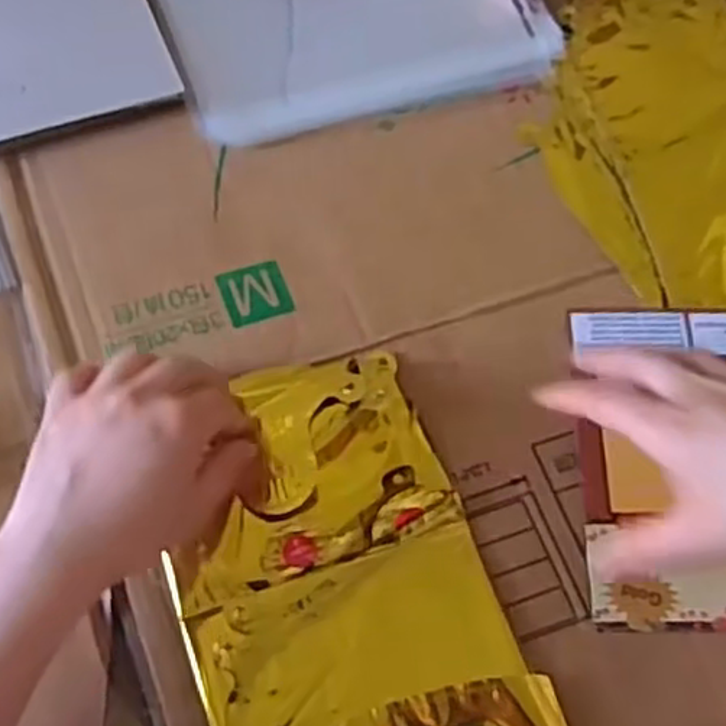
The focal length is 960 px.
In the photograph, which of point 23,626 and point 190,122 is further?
point 190,122

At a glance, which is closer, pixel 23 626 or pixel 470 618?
pixel 23 626

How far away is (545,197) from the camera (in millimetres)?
536

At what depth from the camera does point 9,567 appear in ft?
1.13

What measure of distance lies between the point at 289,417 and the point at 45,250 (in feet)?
0.54

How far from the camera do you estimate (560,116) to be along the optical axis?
1.851ft

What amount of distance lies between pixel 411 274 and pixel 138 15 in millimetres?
222

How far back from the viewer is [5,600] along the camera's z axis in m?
0.34

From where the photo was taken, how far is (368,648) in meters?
0.41

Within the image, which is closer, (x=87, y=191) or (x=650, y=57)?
(x=87, y=191)

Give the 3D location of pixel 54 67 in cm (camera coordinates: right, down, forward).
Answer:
(-17.2, -16.1, 54.2)

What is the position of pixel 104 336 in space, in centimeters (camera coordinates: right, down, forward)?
(-13.1, -1.2, 48.0)

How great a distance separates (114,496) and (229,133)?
0.25 m

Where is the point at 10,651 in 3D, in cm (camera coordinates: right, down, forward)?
(-13.0, 10.6, 33.5)

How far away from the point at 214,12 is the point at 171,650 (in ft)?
1.20

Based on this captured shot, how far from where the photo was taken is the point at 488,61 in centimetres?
57.6

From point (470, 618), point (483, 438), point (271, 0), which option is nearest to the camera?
point (470, 618)

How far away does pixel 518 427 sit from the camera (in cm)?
47.2

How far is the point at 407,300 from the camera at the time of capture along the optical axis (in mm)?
499

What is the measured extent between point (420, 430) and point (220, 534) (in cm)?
10.9

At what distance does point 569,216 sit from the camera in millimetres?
529

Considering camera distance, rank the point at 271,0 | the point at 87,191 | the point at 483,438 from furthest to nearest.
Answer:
1. the point at 271,0
2. the point at 87,191
3. the point at 483,438

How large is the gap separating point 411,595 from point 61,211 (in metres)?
0.27
